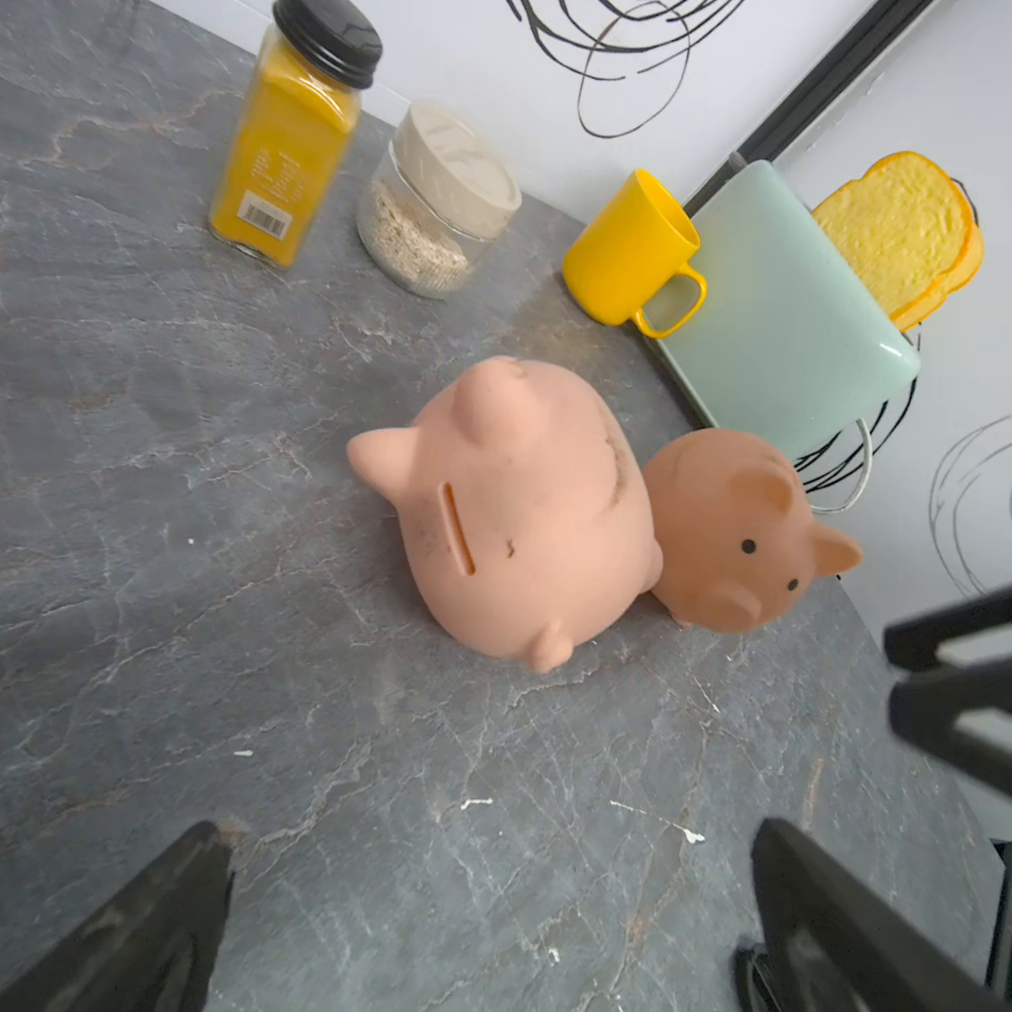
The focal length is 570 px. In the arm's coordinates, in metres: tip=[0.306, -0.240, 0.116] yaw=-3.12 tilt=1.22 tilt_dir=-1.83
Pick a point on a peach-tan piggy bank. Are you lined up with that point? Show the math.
Peach-tan piggy bank: pixel (725, 535)
Spot straight below the gripper: (254, 892)
Offset right in the image ≈ 0.180 m
Offset up in the image ≈ 0.151 m
Image right, in the arm's axes = (cos(yaw), sin(yaw)) = (cos(-3.12), sin(-3.12)) = (-1.000, -0.022)
Image up, in the arm's axes = (-sin(yaw), cos(yaw)) = (0.022, -1.000)
Move = offset right × image right + offset up × image up = 0.180 × (-1.000, -0.022) + 0.151 × (0.022, -1.000) = (-0.177, -0.155) m
Target = tip + move = (0.306, -0.240) + (-0.177, -0.155) = (0.129, -0.395) m
Length of the move = √((-0.177)² + (-0.155)²) = 0.235 m
Lined up (within 0.02 m)? 0.235 ≥ 0.02, so no
